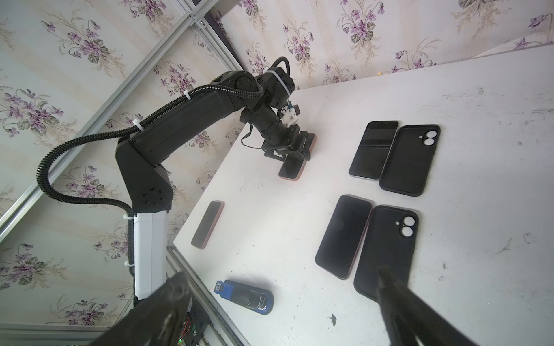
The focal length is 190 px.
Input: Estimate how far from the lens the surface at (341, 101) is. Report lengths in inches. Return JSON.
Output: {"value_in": 23.6}
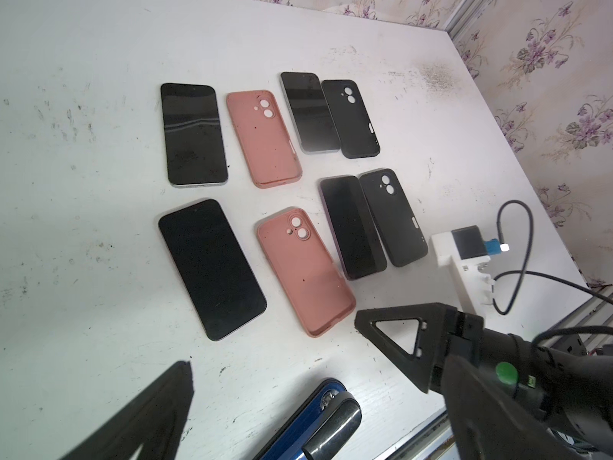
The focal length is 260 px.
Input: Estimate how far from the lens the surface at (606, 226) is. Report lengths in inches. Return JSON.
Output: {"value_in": 21.3}
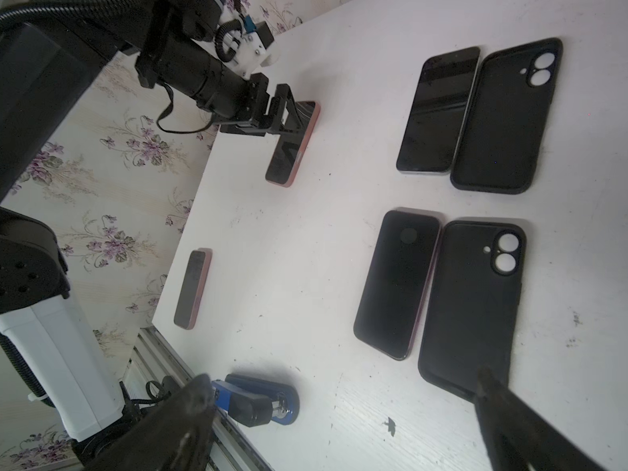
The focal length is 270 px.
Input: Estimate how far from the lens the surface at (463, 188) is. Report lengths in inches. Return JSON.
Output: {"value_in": 10.6}
